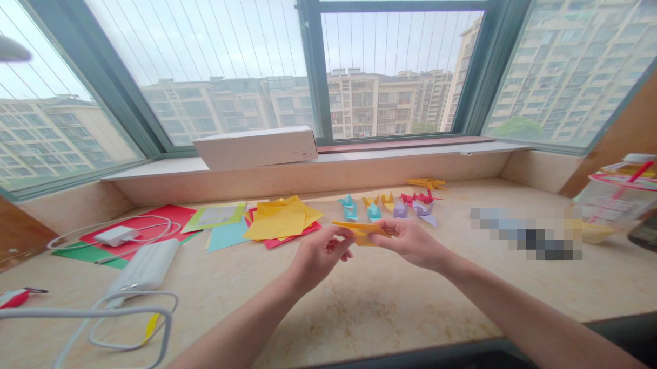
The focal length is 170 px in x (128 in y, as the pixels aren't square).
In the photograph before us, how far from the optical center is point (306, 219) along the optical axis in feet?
1.615

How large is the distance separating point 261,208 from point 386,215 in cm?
38.2

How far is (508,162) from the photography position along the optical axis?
0.666 m

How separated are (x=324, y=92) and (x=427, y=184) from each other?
0.647 metres

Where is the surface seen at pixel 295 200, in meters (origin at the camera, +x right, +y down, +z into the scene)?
(-0.107, 0.070, 0.571)

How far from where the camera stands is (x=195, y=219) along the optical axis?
55.4 centimetres

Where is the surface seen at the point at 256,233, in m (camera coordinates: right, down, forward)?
(-0.181, 0.166, 0.453)

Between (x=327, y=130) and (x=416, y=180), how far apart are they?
48.5 cm

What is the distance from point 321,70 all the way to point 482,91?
0.741 m

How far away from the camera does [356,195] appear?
655mm

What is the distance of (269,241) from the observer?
427 millimetres

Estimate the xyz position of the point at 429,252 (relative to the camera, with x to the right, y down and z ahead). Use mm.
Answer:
(138, 122, 229)

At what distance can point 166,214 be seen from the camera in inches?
24.52

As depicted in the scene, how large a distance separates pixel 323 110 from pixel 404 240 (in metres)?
0.729

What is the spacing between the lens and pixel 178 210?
25.08 inches

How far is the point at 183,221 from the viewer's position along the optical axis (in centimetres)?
55.3

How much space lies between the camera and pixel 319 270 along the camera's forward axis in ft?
0.828
